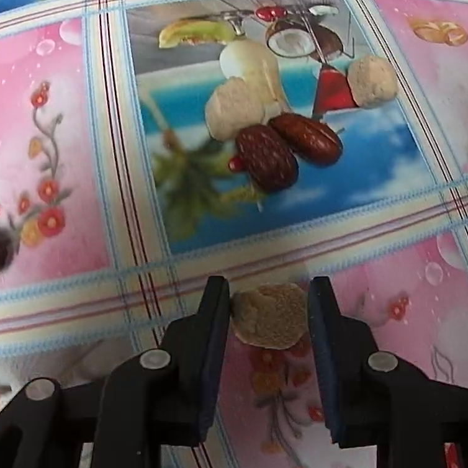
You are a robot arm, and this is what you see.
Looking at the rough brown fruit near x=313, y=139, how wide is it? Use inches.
About 0.6 inches, judging by the image.
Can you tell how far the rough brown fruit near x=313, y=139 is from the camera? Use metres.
Maybe 0.148 metres.
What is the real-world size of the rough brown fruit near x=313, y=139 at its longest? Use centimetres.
It's 2.9 centimetres long.
